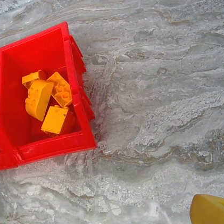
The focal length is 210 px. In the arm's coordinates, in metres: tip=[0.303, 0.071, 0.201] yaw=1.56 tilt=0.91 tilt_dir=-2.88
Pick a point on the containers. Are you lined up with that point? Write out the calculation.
Containers: at (48, 148)
Going straight down, the gripper lands at: (139, 214)
Offset right in the image ~ -0.103 m
Offset up in the image ~ 0.085 m
Image right, in the arm's axes = (cos(yaw), sin(yaw)) = (cos(1.56), sin(1.56)) = (0.011, 1.000)
Image up, in the arm's axes = (-sin(yaw), cos(yaw)) = (-1.000, 0.011)
Move = offset right * image right + offset up * image up = -0.103 * (0.011, 1.000) + 0.085 * (-1.000, 0.011) = (-0.086, -0.102) m
Target = tip + move = (0.303, 0.071) + (-0.086, -0.102) = (0.217, -0.031) m
Distance to move = sqrt((-0.086)**2 + (-0.102)**2) = 0.133 m
Lined up (within 0.02 m)? 0.133 >= 0.02, so no
